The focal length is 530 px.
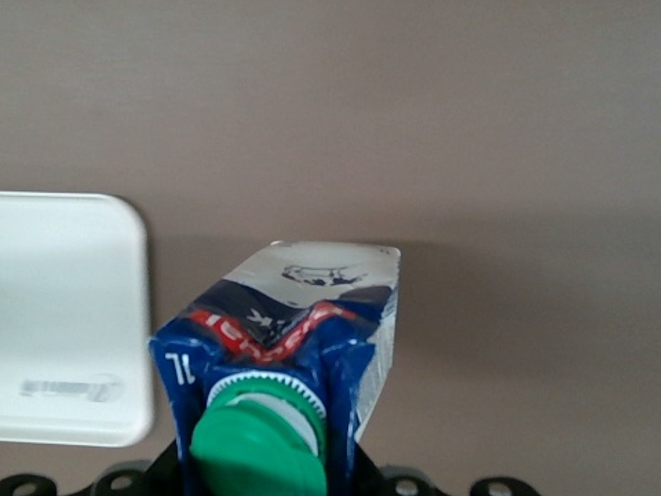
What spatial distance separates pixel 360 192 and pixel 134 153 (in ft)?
0.577

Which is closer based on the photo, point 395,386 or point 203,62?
point 203,62

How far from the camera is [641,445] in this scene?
449 mm

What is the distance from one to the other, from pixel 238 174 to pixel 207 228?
0.049m

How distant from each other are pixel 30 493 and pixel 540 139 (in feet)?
1.269

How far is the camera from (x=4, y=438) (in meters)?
0.450

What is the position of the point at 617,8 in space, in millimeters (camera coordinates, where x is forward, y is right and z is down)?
(379, 201, -168)

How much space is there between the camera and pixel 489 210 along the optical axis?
0.410 meters

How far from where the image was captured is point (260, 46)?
0.386 metres

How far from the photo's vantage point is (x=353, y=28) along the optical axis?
0.383 metres

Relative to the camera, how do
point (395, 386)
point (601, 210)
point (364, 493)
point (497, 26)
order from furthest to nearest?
point (395, 386)
point (601, 210)
point (497, 26)
point (364, 493)

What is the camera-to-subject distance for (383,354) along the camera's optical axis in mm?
170

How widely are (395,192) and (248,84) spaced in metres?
0.136

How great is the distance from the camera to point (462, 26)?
15.06 inches

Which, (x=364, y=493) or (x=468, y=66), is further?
(x=468, y=66)

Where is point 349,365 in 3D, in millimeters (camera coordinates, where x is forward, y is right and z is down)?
(120, 4, 26)

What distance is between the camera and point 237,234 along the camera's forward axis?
16.35 inches

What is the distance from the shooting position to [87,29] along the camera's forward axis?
384 mm

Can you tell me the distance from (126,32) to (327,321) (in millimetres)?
342

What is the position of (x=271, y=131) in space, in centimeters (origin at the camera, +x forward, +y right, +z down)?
(39.9, -4.4, -8.7)

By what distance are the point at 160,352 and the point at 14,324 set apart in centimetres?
38.0

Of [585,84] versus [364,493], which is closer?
[364,493]

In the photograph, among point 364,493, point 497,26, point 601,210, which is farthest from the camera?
point 601,210
